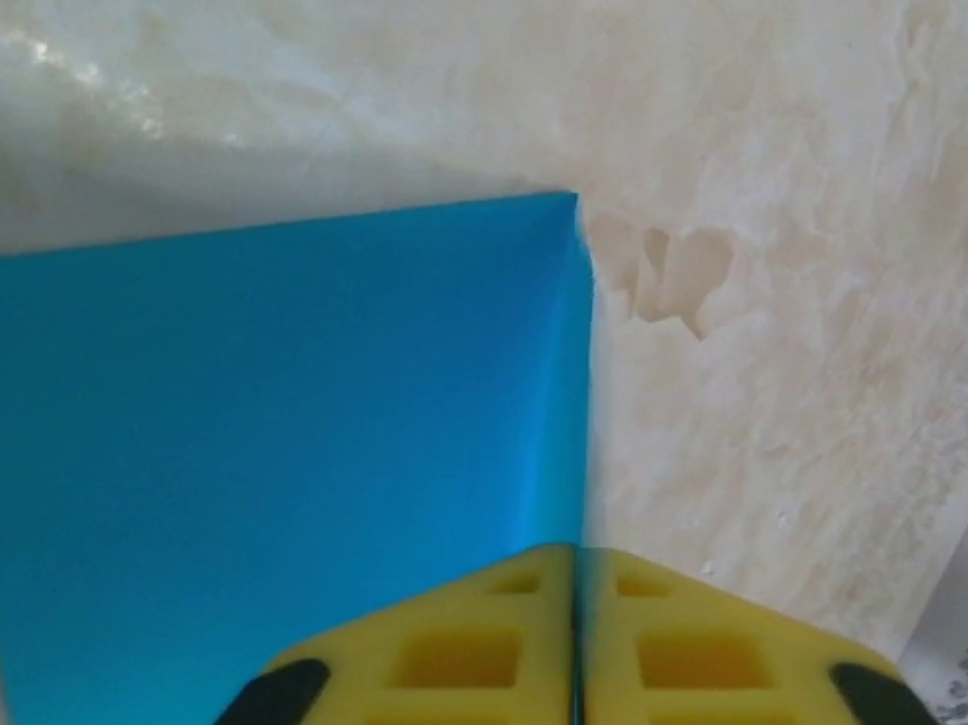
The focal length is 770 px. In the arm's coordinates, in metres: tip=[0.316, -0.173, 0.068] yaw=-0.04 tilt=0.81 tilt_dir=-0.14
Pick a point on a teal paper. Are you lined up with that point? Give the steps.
Teal paper: pixel (242, 439)
Going straight down, the gripper lands at: (348, 403)
Gap right in the image ≈ -0.017 m
Gap up in the image ≈ 0.002 m
Image right, in the arm's axes = (cos(yaw), sin(yaw)) = (cos(-0.04), sin(-0.04)) = (0.999, -0.040)
Image up, in the arm's axes = (-sin(yaw), cos(yaw)) = (0.040, 0.999)
Move = gap right × image right + gap up × image up = -0.017 × (0.999, -0.040) + 0.002 × (0.040, 0.999) = (-0.017, 0.003) m
New position = tip + move = (0.316, -0.173) + (-0.017, 0.003) = (0.299, -0.170) m
Distance to move = √((-0.017)² + 0.003²) = 0.017 m
Lined up (within 0.02 m)? 0.017 < 0.02, so yes
